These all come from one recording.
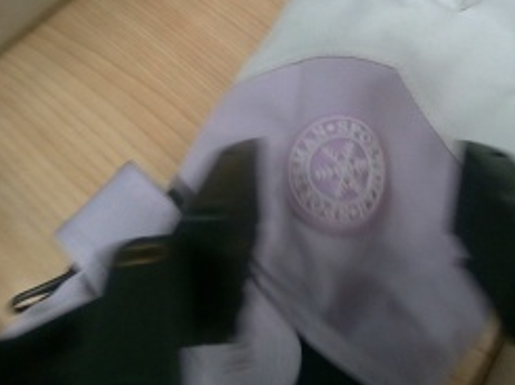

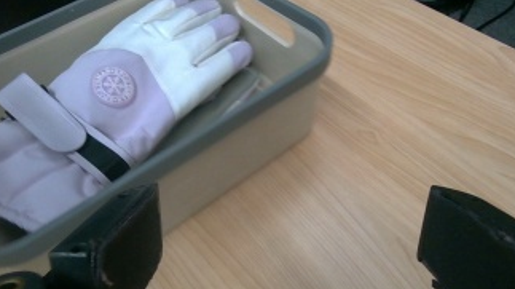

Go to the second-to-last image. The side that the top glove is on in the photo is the right.
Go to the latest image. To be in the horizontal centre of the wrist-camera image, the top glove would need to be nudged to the right.
